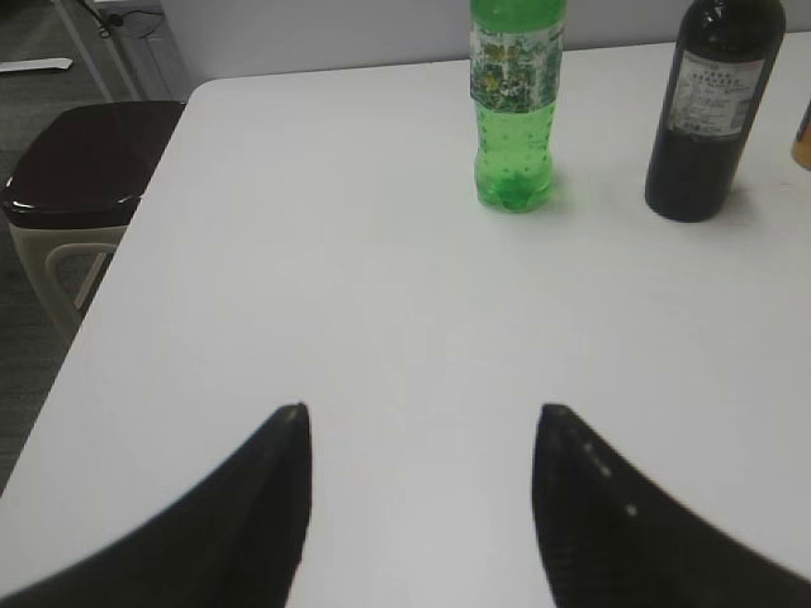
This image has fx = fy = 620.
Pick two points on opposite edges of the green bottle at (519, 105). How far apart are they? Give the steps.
Real size ≈ 5.0 cm
Edges: (476, 105), (554, 106)
Size in the image = √((554 − 476)² + (106 − 105)²) = 78 px
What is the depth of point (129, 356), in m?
0.392
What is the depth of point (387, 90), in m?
0.573
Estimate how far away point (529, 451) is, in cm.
32.8
